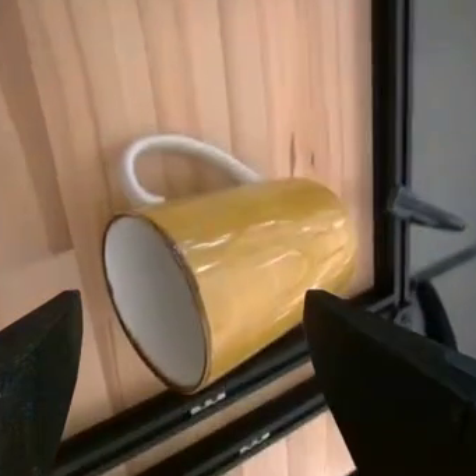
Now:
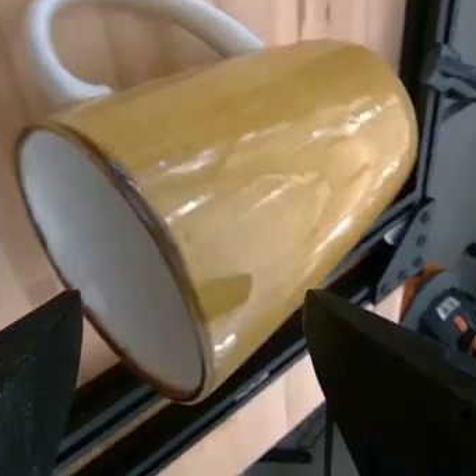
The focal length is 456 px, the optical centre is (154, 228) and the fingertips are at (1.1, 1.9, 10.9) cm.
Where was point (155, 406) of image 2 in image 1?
[185, 433]
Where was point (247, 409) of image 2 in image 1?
[251, 464]
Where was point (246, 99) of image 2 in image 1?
[247, 208]
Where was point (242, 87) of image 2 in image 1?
[245, 201]
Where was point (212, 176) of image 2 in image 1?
[222, 251]
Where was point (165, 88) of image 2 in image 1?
[198, 199]
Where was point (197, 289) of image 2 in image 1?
[207, 313]
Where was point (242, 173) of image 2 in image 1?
[241, 250]
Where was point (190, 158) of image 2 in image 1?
[209, 239]
